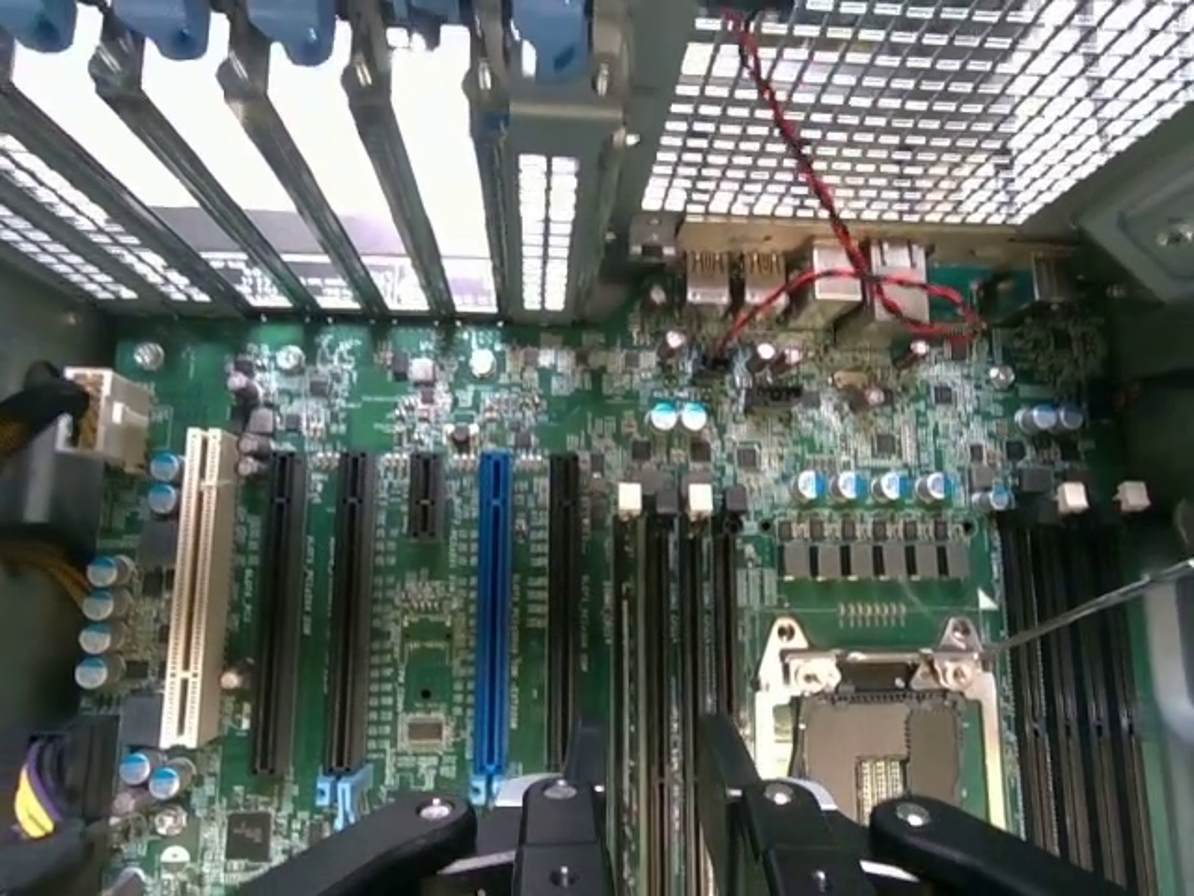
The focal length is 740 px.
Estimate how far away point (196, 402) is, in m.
0.220
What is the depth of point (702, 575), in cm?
22.2
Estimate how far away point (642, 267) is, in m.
0.229
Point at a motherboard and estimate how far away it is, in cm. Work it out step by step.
Position in the image: (482, 536)
Endpoints: (98, 612), (1023, 570)
Apparent size = √((1023 - 98)² + (612 - 570)²) = 926 px
True size ≈ 27.4 cm
Distance from the camera = focal length · true size / apparent size = 740 · 27.4 / 926 = 21.9 cm
